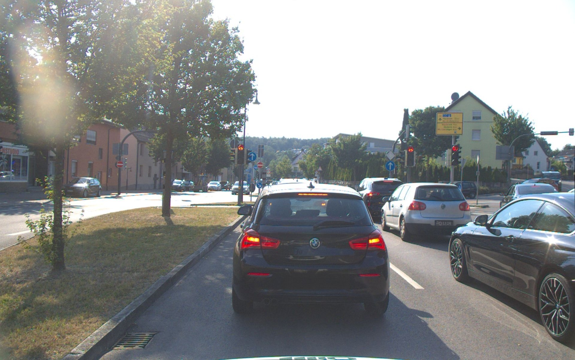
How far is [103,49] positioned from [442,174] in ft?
178

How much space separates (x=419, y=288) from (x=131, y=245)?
607cm

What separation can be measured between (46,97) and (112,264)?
2.61m

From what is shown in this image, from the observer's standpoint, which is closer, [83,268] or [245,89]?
[83,268]

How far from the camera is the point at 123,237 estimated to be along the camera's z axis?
11.6 metres

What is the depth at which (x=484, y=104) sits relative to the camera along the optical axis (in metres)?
68.7

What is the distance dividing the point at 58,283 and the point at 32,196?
102 ft

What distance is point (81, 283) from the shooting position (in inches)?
247

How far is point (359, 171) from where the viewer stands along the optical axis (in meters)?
64.9

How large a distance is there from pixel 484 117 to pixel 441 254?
211ft

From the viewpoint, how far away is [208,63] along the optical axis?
14.9 m

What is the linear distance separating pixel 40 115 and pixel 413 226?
8.72 metres

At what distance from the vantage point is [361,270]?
477 cm

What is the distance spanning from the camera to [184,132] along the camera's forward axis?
15499 mm

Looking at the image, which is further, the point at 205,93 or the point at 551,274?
the point at 205,93

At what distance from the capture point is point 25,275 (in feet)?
22.2

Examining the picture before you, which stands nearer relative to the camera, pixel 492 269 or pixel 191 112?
pixel 492 269

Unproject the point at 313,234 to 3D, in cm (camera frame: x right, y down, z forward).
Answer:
(22, 55, 487)

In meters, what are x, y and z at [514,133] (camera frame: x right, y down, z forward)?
(25.86, -4.81, 56.19)

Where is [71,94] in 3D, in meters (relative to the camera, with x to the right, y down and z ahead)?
(-3.04, -1.08, 6.65)

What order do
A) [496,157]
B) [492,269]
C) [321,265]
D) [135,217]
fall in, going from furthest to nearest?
[496,157] > [135,217] > [492,269] > [321,265]

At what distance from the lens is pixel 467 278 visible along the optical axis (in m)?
7.36

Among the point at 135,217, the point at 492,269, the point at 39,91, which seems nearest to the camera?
the point at 39,91
